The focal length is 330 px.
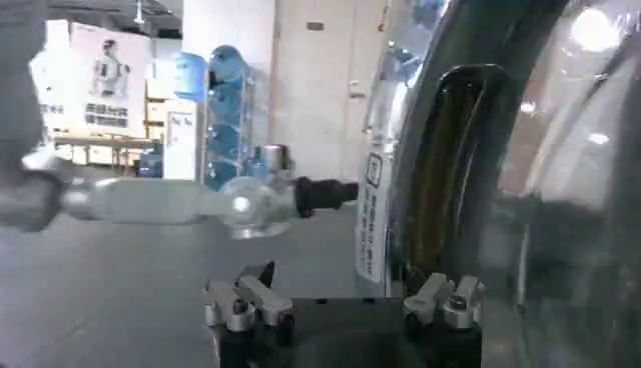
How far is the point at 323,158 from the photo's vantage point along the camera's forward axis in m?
3.545

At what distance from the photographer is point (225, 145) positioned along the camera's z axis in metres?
2.943

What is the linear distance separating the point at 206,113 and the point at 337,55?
145.6cm

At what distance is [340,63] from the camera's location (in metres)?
3.411

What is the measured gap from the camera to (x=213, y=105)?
285.7 cm

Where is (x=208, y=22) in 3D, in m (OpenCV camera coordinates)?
(-1.162, -1.689, 3.309)

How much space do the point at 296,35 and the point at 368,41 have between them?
72.9 cm

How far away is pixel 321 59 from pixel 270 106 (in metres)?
0.705

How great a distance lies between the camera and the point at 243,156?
10.298ft

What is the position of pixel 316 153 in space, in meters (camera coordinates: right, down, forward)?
(-0.079, -0.394, 3.537)

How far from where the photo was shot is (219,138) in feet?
9.602

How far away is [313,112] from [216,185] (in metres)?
1.252

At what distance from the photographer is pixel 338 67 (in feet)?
11.208

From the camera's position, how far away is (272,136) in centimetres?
350.1

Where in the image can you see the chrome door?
[471,150]
